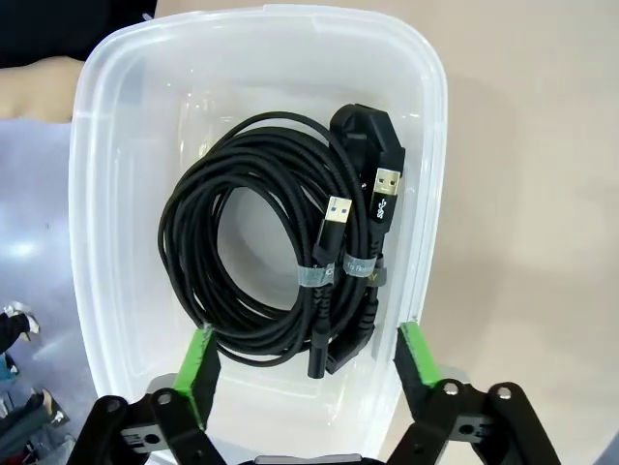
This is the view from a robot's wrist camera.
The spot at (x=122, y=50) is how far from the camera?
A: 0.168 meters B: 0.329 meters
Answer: A: 0.168 meters
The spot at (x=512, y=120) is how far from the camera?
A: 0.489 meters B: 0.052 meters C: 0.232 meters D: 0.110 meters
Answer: C: 0.232 meters
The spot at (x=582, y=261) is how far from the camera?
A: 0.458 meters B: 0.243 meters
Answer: B: 0.243 meters
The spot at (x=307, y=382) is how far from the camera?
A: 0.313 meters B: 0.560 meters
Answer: A: 0.313 meters
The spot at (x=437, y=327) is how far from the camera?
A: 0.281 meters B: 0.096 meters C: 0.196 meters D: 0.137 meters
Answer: A: 0.281 meters
